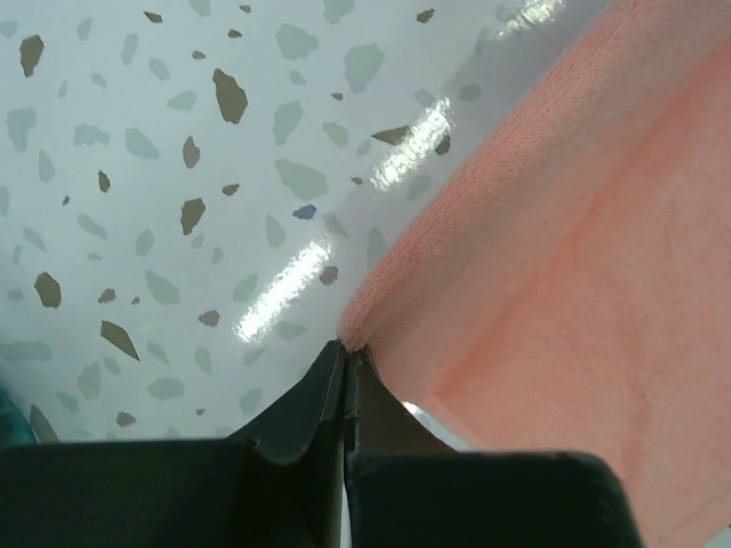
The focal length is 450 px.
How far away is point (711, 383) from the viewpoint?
0.200 m

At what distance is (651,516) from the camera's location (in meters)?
0.216

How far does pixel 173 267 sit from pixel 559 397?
0.650 ft

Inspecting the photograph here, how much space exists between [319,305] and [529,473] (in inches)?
7.43

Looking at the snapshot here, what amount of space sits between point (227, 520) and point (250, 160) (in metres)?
0.196

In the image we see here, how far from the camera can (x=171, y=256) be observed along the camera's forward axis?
221mm

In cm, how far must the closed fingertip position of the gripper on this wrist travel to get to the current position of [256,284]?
8.9

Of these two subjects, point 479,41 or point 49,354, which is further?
point 49,354

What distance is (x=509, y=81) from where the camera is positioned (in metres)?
0.191

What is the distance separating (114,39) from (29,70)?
1.85 inches

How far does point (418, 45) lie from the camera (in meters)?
0.193

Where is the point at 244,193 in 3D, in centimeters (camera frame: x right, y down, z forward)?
(-6.1, -4.0, 21.2)

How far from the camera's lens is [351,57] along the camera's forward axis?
196 millimetres

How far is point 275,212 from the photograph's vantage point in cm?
21.2

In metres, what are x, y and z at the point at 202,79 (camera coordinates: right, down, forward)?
(-0.079, -0.092, 0.205)

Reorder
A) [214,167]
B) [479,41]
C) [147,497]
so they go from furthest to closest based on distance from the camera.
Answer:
[214,167] > [479,41] > [147,497]

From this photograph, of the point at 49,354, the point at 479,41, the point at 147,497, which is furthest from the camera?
the point at 49,354

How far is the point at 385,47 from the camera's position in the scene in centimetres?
19.4

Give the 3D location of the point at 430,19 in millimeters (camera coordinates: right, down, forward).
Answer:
(25, -111, 190)

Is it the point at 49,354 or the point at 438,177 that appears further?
the point at 49,354

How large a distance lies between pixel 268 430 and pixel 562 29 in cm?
19.7

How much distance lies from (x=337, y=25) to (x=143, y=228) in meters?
0.134

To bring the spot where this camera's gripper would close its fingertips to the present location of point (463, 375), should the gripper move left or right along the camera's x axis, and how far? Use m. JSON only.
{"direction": "right", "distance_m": 0.051}

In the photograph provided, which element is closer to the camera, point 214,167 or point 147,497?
point 147,497

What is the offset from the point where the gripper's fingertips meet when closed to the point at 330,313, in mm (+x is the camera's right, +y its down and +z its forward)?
(-12, -7, 69)

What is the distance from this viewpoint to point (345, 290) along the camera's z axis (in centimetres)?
21.5

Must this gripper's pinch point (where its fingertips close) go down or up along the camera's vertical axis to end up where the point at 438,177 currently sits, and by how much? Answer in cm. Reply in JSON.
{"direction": "up", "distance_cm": 7.0}
